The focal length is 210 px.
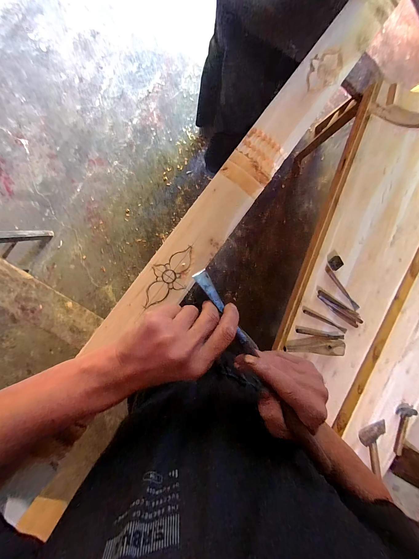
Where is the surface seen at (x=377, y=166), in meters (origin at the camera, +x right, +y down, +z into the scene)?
(0.731, -0.494, 0.935)

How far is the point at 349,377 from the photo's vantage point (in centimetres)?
107.2

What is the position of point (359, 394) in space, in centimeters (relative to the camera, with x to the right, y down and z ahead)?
(78.3, 59.8, 111.7)

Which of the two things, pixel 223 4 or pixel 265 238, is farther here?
pixel 265 238

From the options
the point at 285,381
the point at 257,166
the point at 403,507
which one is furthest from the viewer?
the point at 403,507

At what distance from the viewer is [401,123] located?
980mm

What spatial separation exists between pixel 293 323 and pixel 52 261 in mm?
1375

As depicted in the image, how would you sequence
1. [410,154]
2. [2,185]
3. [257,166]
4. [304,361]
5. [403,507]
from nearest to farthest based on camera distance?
[304,361] → [257,166] → [410,154] → [2,185] → [403,507]

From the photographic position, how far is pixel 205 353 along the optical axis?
0.703 ft

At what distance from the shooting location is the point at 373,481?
0.333 m

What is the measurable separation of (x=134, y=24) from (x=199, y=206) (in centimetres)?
180.8

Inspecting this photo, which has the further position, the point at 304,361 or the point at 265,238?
the point at 265,238

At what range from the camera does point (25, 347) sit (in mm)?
1339

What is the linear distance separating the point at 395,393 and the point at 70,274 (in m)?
1.970

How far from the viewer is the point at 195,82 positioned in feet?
4.430

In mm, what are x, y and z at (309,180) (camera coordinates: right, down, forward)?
(717, -715, 1543)

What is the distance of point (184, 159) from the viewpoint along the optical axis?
1.350 metres

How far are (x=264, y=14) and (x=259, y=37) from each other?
35 millimetres

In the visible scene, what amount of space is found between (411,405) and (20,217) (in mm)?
2458

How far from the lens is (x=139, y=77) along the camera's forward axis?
1.285m

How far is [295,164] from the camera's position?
1.506m

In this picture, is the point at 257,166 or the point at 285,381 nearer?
the point at 285,381

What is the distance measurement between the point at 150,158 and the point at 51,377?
1.400 m
